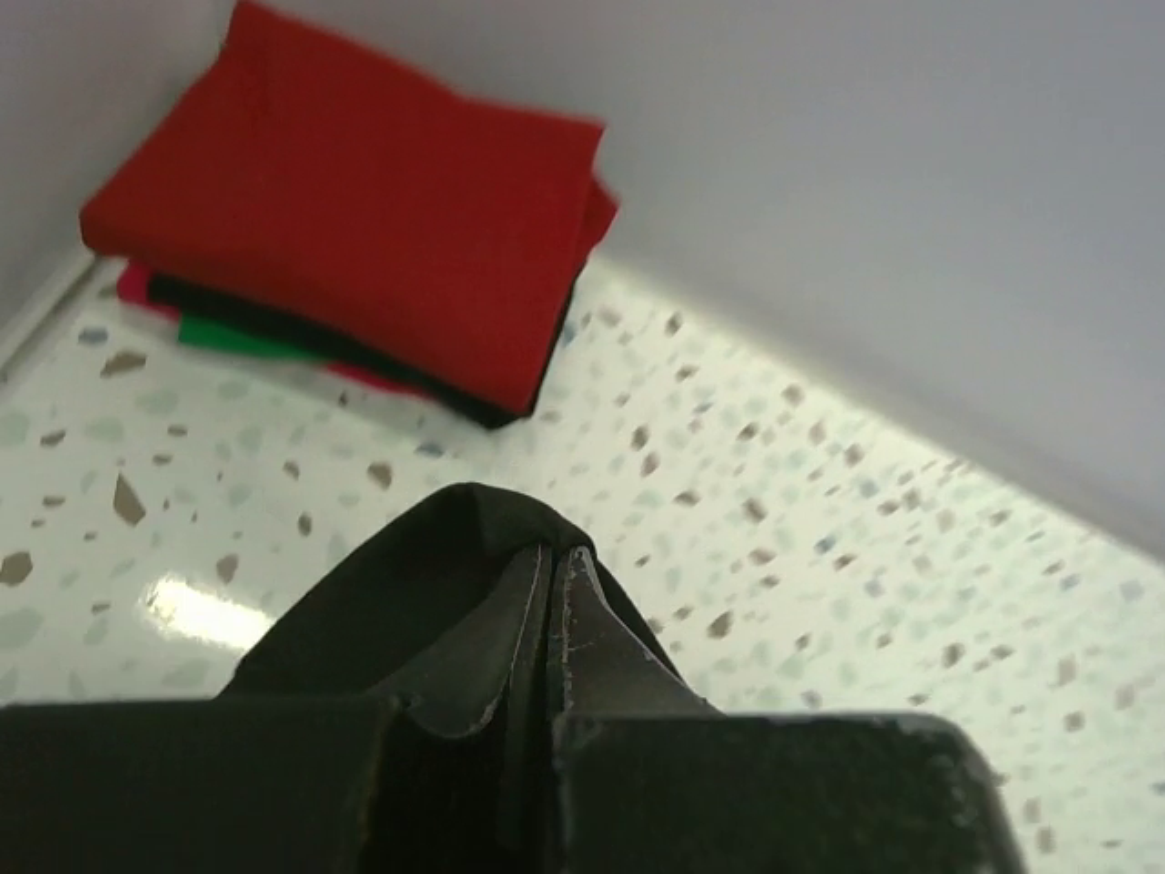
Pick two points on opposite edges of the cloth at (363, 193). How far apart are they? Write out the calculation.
Real span ≈ 25.5 cm
Edge pixels: (167, 117), (574, 276)
Span in pixels = √((574 - 167)² + (276 - 117)²) = 437 px
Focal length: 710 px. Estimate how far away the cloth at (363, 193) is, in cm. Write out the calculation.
Distance from the camera = focal length · real span / span in pixels = 710 · 25.5 / 437 = 41.4 cm
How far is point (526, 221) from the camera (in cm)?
45.2
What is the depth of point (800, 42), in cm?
43.4
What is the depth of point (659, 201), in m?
0.568
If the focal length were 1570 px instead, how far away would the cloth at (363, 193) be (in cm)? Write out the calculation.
Distance from the camera = focal length · real span / span in pixels = 1570 · 25.5 / 437 = 91.6 cm
